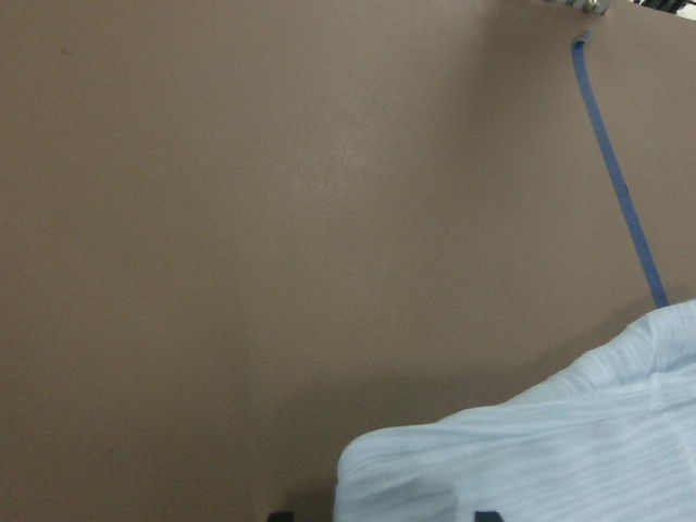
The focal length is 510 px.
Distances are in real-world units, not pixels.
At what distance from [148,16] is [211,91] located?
4.5 centimetres

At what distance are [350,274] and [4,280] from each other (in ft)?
0.392

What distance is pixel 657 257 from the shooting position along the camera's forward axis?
0.271 meters

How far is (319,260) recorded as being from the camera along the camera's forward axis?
203 mm

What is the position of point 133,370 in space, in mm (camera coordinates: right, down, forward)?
(-70, 35, 165)

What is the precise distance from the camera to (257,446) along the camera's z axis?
6.62 inches

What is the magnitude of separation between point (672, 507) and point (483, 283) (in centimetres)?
11.3

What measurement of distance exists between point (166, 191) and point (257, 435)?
3.79 inches

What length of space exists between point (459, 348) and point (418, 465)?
0.067m

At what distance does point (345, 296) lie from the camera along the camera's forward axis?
20.0 cm

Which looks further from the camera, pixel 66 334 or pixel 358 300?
pixel 358 300

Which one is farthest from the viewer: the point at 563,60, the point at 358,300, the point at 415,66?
the point at 563,60

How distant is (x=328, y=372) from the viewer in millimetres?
186

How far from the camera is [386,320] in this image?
0.664 ft

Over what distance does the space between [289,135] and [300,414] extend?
118 millimetres

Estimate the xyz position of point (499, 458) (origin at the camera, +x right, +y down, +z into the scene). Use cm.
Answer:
(4.9, 6.3, 16.4)

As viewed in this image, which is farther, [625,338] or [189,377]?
[625,338]

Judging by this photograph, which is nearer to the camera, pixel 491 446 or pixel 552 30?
pixel 491 446

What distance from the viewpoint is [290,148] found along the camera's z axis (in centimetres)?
21.9

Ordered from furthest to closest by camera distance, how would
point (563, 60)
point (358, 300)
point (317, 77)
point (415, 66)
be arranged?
1. point (563, 60)
2. point (415, 66)
3. point (317, 77)
4. point (358, 300)

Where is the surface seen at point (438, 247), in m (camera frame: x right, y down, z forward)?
(0.040, -0.007, 0.225)

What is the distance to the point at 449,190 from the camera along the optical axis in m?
0.239

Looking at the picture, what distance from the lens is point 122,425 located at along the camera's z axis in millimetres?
158
